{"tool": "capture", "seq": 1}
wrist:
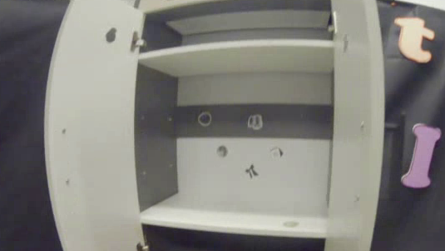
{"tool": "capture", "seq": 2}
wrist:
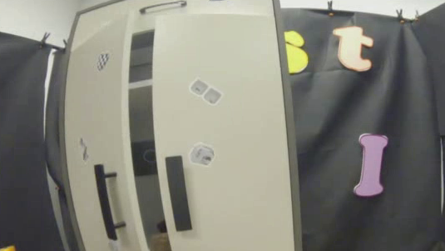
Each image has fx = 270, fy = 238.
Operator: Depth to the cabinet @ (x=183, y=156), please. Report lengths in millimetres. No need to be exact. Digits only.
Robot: 479
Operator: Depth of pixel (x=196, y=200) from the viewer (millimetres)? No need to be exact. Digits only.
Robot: 470
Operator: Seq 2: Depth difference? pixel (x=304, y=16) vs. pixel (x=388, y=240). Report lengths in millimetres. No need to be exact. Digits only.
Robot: 259
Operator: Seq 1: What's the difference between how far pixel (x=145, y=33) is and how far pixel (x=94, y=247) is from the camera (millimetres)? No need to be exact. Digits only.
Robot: 204
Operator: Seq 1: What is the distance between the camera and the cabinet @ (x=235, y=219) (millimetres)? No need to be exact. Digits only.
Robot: 598
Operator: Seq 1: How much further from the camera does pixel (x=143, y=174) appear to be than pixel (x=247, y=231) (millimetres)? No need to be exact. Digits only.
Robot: 124
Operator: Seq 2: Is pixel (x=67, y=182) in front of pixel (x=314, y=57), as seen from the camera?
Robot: yes
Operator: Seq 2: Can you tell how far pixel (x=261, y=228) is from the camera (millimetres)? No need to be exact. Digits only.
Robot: 473
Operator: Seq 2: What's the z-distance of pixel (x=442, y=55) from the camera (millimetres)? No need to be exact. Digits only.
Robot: 812
